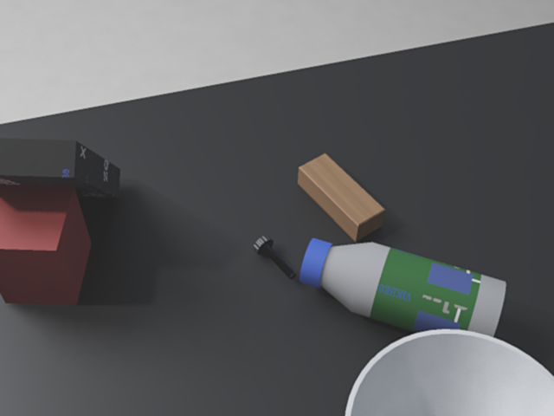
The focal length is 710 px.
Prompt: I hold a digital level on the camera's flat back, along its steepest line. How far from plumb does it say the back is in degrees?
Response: 50°.

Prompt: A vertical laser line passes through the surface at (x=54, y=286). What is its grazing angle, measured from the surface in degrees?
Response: 0°.

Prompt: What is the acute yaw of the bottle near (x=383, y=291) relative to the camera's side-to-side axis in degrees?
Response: 20°.

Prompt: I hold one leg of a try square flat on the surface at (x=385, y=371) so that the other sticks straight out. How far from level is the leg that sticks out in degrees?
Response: 31°.

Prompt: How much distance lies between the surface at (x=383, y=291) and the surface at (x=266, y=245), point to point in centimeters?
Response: 9.6 cm.

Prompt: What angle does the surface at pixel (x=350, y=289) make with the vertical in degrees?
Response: 25°.

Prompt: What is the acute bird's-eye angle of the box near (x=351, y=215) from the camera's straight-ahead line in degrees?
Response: 37°.

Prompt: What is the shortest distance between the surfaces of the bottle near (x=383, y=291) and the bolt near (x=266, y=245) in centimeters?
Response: 0.6 cm.

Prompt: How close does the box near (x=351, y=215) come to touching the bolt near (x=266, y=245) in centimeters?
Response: 5.1 cm.

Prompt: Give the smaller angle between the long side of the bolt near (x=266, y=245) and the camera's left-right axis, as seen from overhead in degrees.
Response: 52°.

